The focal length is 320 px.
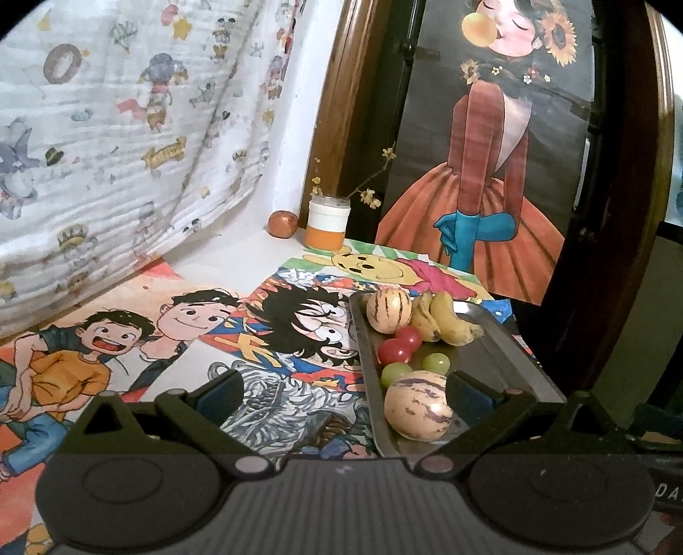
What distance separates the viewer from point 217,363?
23.4 centimetres

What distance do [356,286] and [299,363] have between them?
215 mm

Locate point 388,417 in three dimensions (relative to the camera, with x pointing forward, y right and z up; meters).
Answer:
(0.199, 0.030, -0.081)

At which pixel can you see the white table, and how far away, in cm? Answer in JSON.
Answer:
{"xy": [239, 252], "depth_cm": 51.7}

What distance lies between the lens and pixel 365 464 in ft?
0.19

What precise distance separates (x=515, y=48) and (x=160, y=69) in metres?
0.97

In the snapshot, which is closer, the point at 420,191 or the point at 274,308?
the point at 274,308

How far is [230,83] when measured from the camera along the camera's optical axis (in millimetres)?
368

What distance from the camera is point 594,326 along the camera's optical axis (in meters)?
0.73

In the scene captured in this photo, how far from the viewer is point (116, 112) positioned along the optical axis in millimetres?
190

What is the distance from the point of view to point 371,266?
0.59 meters

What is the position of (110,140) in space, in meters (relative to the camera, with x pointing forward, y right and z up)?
(0.198, -0.207, 0.137)

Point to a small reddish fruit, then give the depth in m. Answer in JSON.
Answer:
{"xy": [282, 222], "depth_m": 0.639}

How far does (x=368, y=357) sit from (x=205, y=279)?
0.799ft

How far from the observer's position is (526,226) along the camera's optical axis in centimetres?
82.8

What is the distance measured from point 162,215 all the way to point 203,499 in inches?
13.75

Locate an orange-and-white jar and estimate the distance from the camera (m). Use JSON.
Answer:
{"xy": [327, 222], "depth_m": 0.598}

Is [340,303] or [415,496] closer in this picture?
[415,496]

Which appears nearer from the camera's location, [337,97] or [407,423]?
[407,423]

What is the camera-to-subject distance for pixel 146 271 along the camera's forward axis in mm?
331
